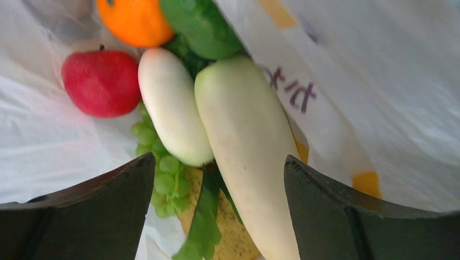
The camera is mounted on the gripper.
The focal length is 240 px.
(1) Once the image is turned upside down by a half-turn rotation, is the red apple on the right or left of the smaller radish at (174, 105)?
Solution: Right
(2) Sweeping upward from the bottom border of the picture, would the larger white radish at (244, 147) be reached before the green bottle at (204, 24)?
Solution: Yes
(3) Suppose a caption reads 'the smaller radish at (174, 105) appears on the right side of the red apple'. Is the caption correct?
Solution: Yes
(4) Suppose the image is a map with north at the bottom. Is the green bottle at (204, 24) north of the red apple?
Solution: No
